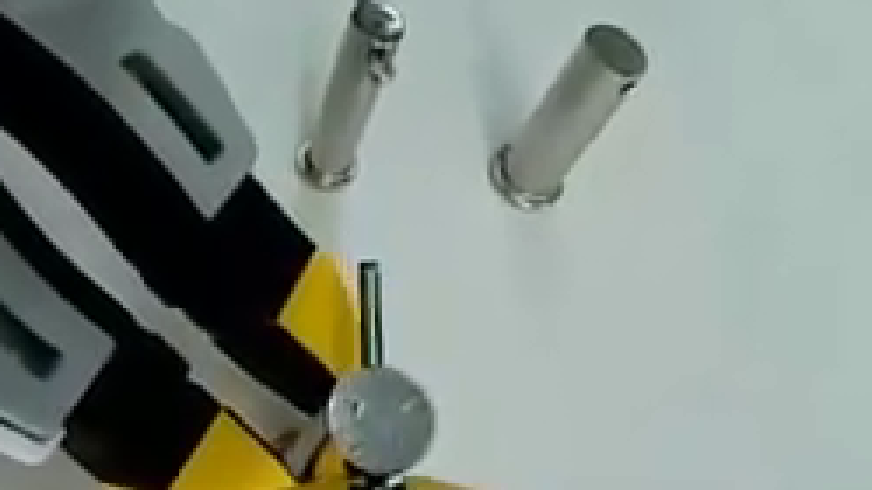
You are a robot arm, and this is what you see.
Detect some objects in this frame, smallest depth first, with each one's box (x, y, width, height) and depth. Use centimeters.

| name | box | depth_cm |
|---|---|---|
| silver metal cylinder | [326, 368, 112, 112] | 12.2 |
| silver metal cylinder | [490, 24, 158, 186] | 18.8 |

